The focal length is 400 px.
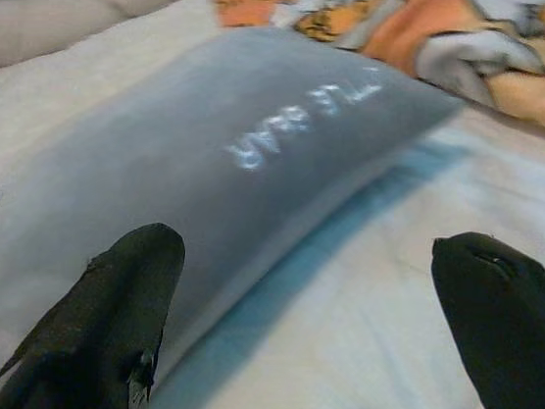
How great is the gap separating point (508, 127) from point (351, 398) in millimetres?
292

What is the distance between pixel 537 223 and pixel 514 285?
292 mm

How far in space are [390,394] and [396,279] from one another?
8.5 centimetres

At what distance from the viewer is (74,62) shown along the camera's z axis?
0.94 m

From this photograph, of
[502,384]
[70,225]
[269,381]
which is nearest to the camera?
[502,384]

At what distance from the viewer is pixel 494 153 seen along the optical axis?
14.66 inches

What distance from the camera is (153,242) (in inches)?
3.45

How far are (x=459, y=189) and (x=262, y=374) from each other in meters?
0.23

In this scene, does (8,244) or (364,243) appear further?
(364,243)

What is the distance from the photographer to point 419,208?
0.35 metres

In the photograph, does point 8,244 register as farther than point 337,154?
No

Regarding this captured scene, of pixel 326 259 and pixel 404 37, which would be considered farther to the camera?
pixel 404 37

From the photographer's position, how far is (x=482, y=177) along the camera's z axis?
35.8 cm

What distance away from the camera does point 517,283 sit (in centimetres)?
7.2

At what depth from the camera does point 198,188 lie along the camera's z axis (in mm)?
254

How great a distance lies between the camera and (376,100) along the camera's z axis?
0.32 m

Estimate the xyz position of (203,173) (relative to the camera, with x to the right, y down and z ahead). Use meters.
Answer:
(-0.044, -0.020, 0.258)

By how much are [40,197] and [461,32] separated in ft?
1.31

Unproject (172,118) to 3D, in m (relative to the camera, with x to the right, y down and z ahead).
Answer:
(-0.069, -0.059, 0.280)

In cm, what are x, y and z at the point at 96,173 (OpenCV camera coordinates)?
(-11.2, -2.0, 25.8)

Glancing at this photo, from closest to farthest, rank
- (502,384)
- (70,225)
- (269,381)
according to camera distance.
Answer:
(502,384) → (70,225) → (269,381)

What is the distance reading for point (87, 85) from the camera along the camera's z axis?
0.81m

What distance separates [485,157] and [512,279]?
340 millimetres
